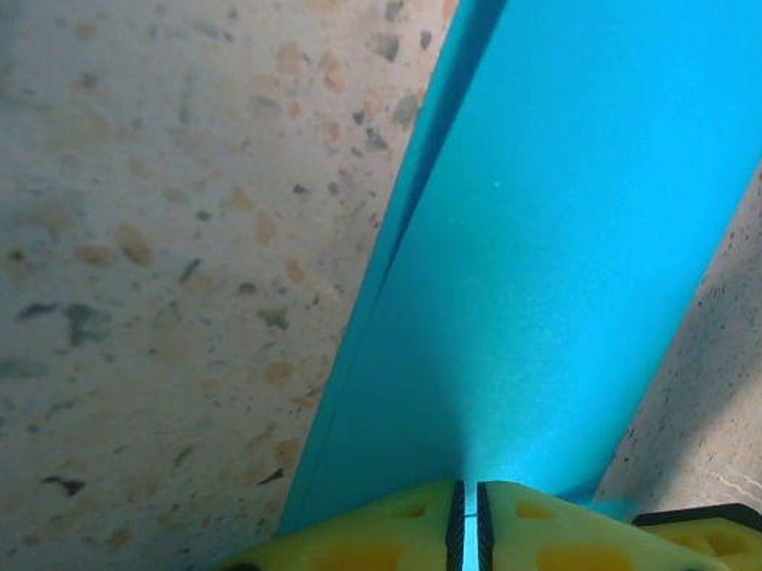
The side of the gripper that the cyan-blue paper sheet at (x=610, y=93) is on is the right.
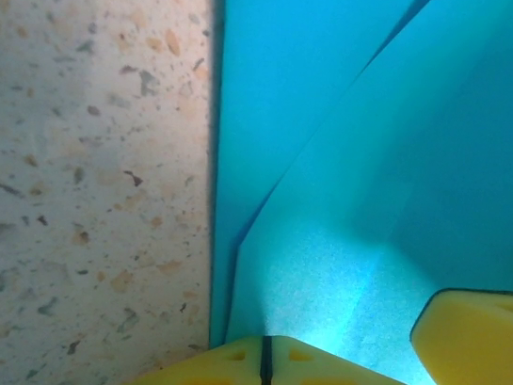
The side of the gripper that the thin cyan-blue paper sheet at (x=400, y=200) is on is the right.
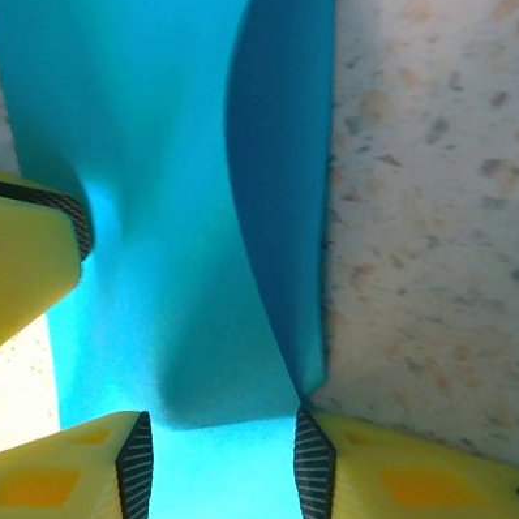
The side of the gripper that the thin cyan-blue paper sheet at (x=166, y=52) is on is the left.
